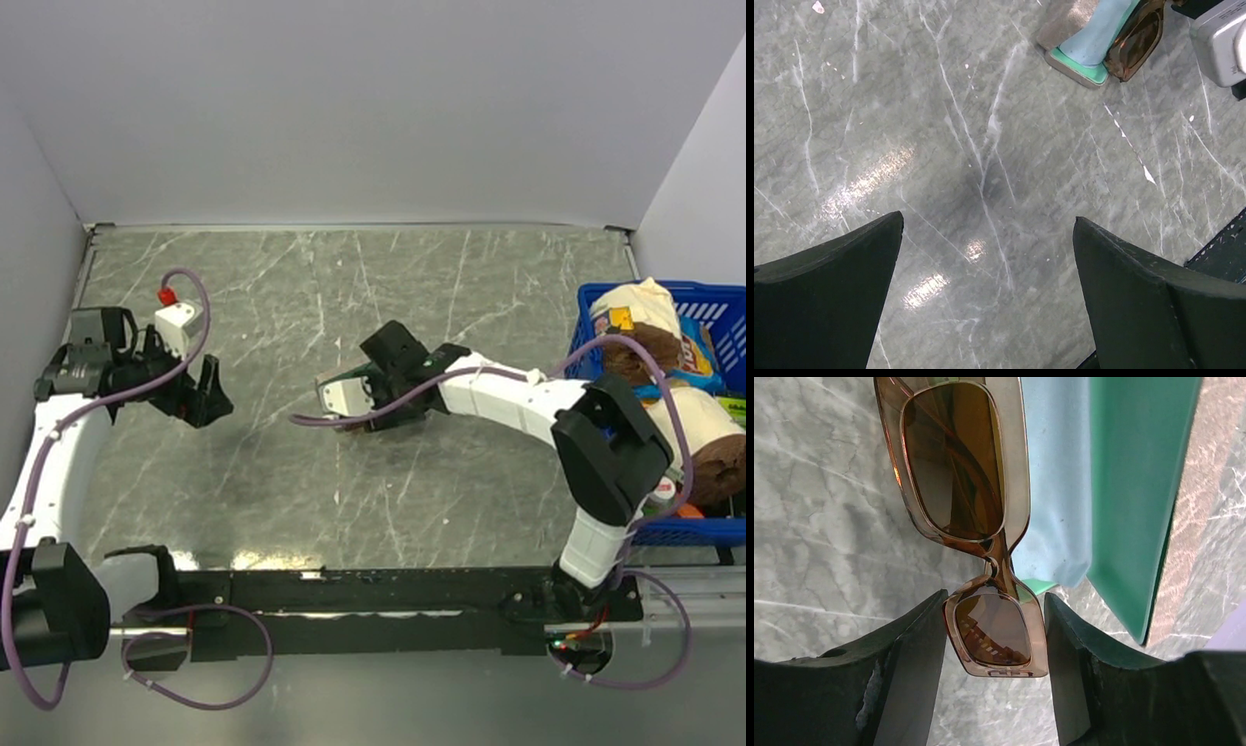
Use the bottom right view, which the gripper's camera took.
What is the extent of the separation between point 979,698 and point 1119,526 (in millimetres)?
217

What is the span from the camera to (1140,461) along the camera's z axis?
11.6 centimetres

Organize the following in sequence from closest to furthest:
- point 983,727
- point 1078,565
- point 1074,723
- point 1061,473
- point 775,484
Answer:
point 1074,723
point 775,484
point 1061,473
point 1078,565
point 983,727

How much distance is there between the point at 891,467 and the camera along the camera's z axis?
0.446 feet

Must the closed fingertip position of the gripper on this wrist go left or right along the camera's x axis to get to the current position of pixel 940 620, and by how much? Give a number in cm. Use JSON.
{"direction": "left", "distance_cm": 2.1}

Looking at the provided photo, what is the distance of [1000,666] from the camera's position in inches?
5.30

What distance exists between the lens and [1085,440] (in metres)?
0.167

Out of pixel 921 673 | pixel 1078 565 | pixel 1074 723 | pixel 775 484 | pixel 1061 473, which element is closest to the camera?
pixel 1074 723

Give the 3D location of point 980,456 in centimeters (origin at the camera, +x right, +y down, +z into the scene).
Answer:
(-0.8, -3.3, 9.8)

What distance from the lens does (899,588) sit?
17.6 centimetres

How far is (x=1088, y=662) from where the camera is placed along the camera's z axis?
2.64 inches

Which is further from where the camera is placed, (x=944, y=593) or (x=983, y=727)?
(x=983, y=727)

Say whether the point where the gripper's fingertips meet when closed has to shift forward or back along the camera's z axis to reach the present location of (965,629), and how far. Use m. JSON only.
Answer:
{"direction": "back", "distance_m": 0.020}

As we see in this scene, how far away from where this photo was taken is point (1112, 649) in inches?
3.07

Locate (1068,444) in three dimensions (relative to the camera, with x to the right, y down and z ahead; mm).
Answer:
(35, -64, 166)

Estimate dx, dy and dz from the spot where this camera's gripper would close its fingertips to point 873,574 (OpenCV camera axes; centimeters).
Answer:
(-6.6, -1.0, 1.5)

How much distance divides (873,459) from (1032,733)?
0.389 meters

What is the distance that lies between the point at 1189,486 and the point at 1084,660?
6.7 cm

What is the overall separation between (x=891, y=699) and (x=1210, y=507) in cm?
11.6

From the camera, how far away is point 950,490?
103 mm

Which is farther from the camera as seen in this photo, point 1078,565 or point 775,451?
point 1078,565

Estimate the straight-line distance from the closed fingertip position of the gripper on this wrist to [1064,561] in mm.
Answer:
70

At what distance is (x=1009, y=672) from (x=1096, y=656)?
0.241 ft

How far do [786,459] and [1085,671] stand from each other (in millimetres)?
133

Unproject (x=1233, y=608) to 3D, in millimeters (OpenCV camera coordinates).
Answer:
(328, 71, 432)

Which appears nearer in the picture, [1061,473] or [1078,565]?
[1061,473]

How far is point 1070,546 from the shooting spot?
19.6 cm
